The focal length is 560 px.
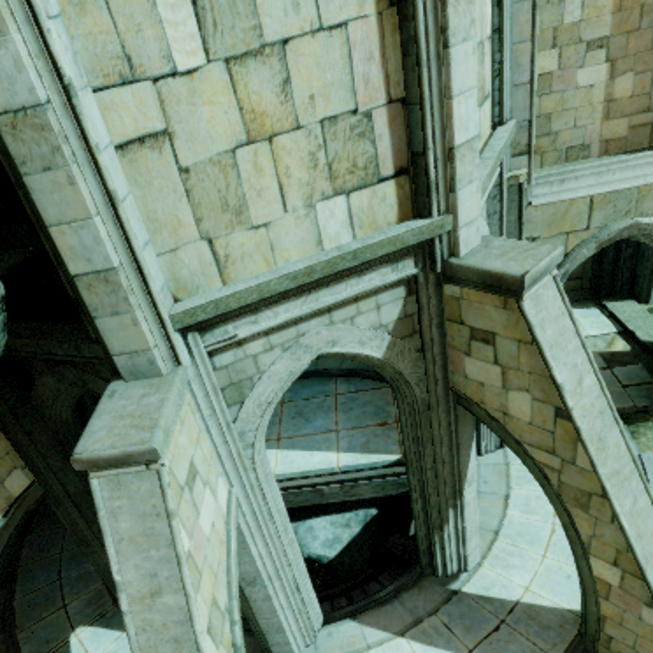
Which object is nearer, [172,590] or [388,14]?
[172,590]

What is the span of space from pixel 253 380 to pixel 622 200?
7582 mm

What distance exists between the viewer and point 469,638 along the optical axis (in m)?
9.30

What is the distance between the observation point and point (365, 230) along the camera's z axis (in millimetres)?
6918

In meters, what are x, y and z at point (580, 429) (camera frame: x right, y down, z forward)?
(3.09, 1.30, 6.85)

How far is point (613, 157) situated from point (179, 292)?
827 centimetres

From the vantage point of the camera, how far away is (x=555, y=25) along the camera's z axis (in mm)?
9702

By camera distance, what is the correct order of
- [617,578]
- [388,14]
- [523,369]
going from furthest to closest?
[617,578] → [523,369] → [388,14]

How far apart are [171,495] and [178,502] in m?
0.25

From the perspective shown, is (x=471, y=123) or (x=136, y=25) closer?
(x=136, y=25)

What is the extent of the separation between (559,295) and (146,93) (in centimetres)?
509

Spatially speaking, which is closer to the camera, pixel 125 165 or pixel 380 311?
pixel 125 165

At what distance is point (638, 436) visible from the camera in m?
12.8

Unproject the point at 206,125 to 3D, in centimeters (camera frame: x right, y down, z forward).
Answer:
(-119, -191, 579)

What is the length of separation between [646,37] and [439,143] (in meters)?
5.60

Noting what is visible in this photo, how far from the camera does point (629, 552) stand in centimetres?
724

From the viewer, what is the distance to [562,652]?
8842mm

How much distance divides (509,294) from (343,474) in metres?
8.21

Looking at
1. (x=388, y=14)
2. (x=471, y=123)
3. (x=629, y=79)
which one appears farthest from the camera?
(x=629, y=79)

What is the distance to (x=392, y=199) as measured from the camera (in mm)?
6887

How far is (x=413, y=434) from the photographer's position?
28.6 feet

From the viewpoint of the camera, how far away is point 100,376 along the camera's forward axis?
7471 millimetres

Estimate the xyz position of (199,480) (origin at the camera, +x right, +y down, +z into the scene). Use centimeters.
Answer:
(-146, 179, 619)
